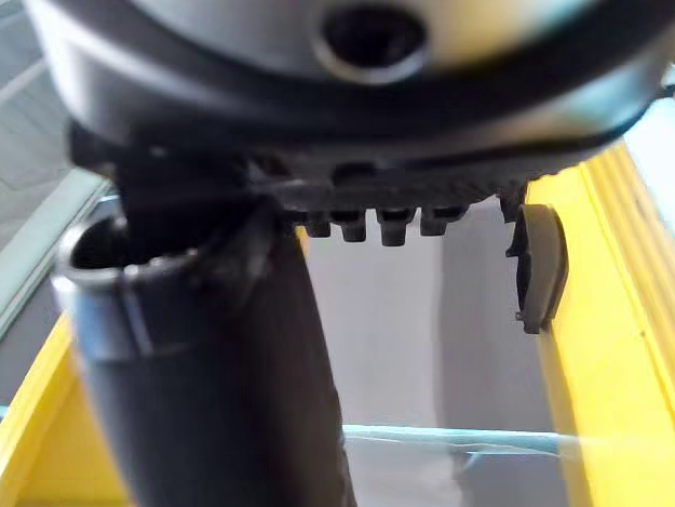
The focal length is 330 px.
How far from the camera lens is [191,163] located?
0.047 meters

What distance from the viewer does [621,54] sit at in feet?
0.247

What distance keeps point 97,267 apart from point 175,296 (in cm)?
1.6

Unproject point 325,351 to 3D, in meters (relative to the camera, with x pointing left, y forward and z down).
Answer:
(0.002, 0.067, 0.021)

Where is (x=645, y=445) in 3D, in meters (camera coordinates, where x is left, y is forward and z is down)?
(-0.107, 0.107, 0.067)

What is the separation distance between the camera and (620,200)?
5.05 inches

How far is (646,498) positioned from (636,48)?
0.145m

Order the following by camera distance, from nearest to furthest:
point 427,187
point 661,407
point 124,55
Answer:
point 124,55 → point 427,187 → point 661,407

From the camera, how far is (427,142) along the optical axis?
0.080 m

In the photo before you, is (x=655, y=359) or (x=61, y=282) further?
(x=655, y=359)

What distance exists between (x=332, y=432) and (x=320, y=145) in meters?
0.064

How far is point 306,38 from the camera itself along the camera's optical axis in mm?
71

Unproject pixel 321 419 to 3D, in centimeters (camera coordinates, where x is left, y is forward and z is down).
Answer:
(0.3, 6.0, 3.1)

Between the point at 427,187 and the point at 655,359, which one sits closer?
the point at 427,187

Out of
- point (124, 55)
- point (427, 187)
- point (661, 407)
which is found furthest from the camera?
point (661, 407)

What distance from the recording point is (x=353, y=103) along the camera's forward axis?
0.076 metres

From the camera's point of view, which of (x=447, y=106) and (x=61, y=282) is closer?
(x=61, y=282)

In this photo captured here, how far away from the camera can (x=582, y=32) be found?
0.240 ft

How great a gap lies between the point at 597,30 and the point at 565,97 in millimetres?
16

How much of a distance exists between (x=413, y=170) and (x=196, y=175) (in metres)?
0.055

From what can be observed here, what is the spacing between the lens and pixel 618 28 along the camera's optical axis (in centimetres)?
7.3

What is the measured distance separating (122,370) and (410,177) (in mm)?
73

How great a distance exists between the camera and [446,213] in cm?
8.7
